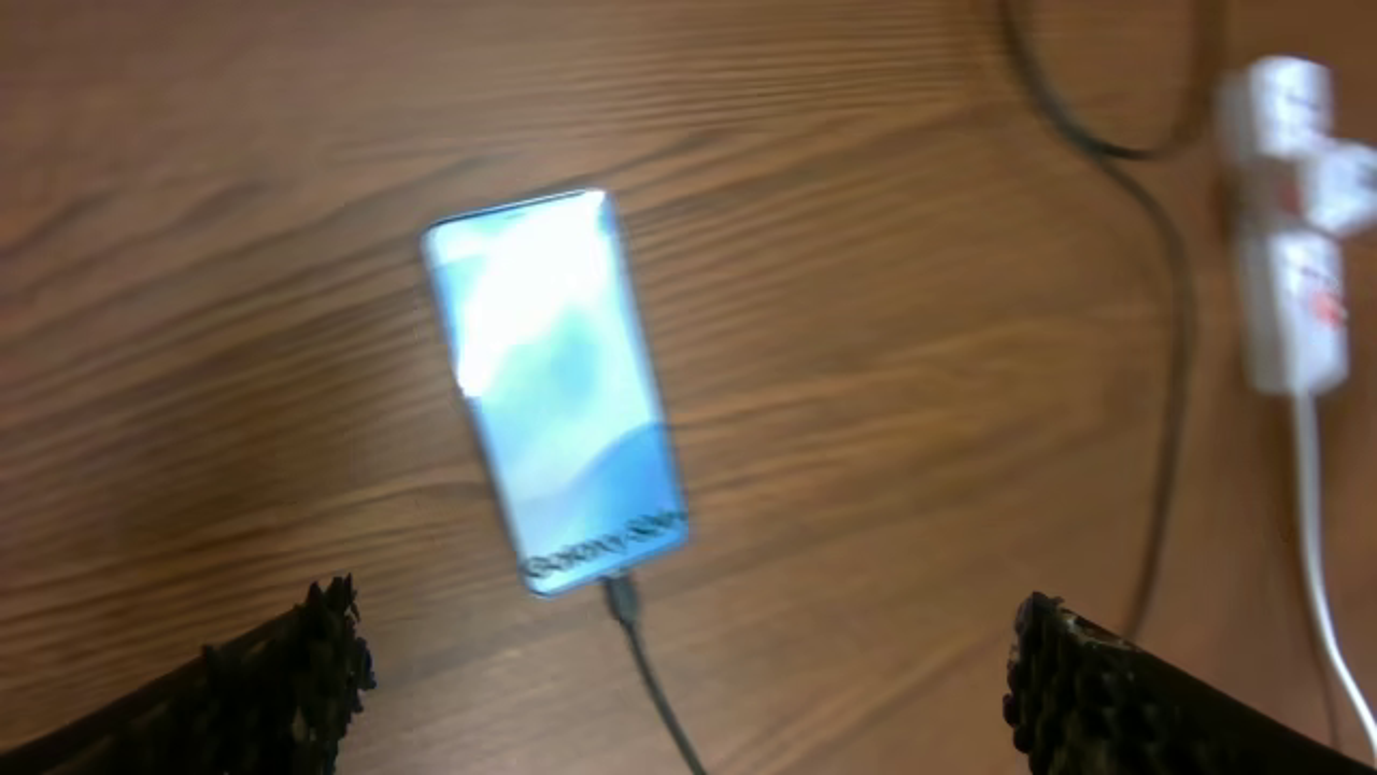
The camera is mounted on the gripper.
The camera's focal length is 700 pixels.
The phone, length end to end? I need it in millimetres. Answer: Approximately 157 millimetres.
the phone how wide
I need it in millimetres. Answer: Approximately 76 millimetres.
